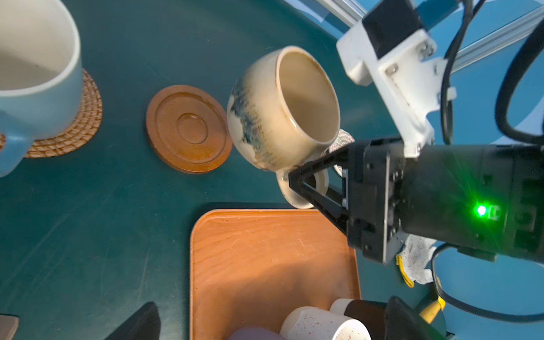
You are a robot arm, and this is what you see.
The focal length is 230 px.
How far does pixel (164, 244) sit from pixel (522, 186) in mm? Roughly is fine. Use a full sentence.
=> The real-world distance between pixel (522, 186) and pixel (164, 244) is approximately 285 millimetres.
What's the depth to pixel (413, 228) in mm? Roughly is fine. Use a full sentence.
=> The estimated depth of pixel (413, 228) from the camera is 134 millimetres.
If you measured from the camera, would pixel (522, 186) or pixel (93, 179) be closer? Tell me briefly.
=> Depth-wise, of pixel (522, 186) and pixel (93, 179), the nearer is pixel (522, 186).
What distance is pixel (164, 244) from the camera at in mm? Roughly is fine. Tell me briefly.
=> The camera is separated from pixel (164, 244) by 248 millimetres.
what is distance of pixel (371, 56) to the camera
I need it in mm. Roughly is fine. Tell me briefly.
=> Measured from the camera, pixel (371, 56) is 139 millimetres away.
what depth is pixel (523, 326) at
I need it in mm. Roughly is fine. Use a full sentence.
=> Relative to the camera, pixel (523, 326) sits at a depth of 528 millimetres.
Estimate depth: pixel (128, 50). I need it in mm. Roughly is fine. Tell me briefly.
=> The range from the camera to pixel (128, 50) is 269 millimetres.
